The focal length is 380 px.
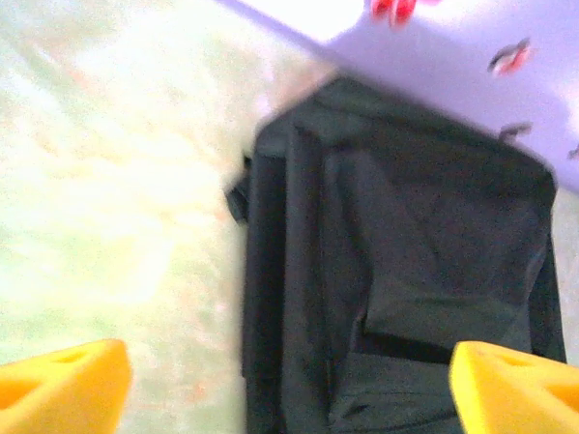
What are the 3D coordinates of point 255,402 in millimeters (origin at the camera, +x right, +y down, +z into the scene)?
(-23, 126, 257)

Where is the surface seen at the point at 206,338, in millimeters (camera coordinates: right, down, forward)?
(-59, 87, 270)

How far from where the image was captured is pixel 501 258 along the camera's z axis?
27.9cm

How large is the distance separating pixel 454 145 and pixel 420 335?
169 mm

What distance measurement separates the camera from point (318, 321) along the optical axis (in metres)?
0.240

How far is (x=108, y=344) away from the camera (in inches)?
3.36

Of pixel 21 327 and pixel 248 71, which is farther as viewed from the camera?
pixel 248 71

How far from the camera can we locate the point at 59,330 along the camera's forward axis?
226 millimetres

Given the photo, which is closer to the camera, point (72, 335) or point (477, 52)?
point (72, 335)

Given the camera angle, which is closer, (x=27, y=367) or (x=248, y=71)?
(x=27, y=367)

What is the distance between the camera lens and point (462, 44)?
0.401 meters

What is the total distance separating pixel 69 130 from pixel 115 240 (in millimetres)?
82

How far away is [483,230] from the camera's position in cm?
29.3

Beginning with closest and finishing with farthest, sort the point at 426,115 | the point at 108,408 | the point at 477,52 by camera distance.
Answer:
the point at 108,408, the point at 426,115, the point at 477,52

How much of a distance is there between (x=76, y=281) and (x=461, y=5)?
403 mm

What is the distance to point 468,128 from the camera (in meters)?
0.330

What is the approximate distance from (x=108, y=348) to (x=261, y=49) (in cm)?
33.8

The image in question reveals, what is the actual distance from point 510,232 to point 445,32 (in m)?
0.220

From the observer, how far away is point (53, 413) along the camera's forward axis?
66mm

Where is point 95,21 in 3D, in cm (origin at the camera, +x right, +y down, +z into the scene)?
(-14.8, -14.9, 28.5)

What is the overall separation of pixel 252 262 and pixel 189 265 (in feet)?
0.153

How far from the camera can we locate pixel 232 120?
32.6 cm

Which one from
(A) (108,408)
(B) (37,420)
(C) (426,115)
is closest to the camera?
(B) (37,420)
